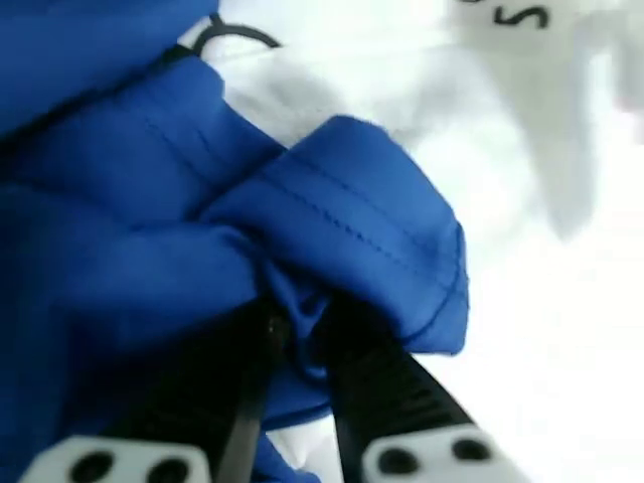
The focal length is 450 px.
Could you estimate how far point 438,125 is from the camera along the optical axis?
0.14m

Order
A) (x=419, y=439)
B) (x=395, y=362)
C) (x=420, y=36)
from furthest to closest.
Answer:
(x=420, y=36), (x=395, y=362), (x=419, y=439)

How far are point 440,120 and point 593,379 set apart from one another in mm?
104

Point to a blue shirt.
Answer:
[342,201]

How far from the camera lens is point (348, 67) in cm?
12.9

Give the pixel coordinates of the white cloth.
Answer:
(564, 91)

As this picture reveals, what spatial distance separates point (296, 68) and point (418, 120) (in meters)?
0.04

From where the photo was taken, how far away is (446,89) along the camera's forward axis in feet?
0.44

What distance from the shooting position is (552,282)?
14.9cm

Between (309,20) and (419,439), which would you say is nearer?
(419,439)

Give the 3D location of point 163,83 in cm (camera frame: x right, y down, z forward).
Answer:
(-3.9, -4.0, 11.4)

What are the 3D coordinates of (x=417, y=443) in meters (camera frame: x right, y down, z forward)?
(0.016, 0.033, 0.076)

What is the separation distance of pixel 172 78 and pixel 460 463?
4.14 inches

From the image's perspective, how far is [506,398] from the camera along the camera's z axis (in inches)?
6.36

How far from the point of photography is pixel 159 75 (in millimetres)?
114

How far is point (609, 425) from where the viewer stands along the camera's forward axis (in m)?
0.16

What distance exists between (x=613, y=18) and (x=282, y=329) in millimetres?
126

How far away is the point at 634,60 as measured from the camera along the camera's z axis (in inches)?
5.04

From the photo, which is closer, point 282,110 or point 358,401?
point 358,401
